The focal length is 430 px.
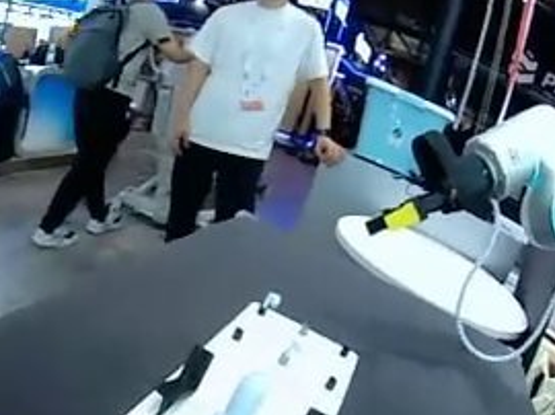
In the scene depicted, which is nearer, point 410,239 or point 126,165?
point 410,239

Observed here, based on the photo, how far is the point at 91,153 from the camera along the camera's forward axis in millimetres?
1933

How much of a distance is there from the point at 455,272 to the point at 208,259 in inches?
34.54

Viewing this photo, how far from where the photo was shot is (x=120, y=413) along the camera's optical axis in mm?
303

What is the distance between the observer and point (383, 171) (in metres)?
1.58

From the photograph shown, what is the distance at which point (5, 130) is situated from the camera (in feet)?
8.47

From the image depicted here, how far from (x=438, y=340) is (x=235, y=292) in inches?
14.44

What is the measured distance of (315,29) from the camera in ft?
5.20

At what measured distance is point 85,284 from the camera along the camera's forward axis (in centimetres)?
48.0

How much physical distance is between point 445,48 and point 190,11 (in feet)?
14.69

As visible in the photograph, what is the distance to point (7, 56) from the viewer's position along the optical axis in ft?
7.84

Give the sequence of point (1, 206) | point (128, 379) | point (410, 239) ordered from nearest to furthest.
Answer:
1. point (128, 379)
2. point (410, 239)
3. point (1, 206)

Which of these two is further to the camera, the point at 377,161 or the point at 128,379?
the point at 377,161

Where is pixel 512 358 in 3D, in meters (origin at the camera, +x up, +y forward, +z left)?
(-0.244, 0.694, -0.456)

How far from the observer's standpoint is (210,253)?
687mm

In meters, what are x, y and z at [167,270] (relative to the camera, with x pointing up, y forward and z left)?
(-0.086, 0.586, 0.153)

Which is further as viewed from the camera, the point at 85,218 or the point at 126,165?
the point at 126,165

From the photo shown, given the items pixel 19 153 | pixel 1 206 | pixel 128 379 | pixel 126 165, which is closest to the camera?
pixel 128 379

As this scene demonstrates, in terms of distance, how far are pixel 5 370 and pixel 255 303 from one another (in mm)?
335

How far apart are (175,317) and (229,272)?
0.17 metres

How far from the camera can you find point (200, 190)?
5.448 ft

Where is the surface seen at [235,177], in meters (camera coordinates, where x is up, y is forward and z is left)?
(0.113, 1.627, 0.155)

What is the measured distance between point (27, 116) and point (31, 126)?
95mm
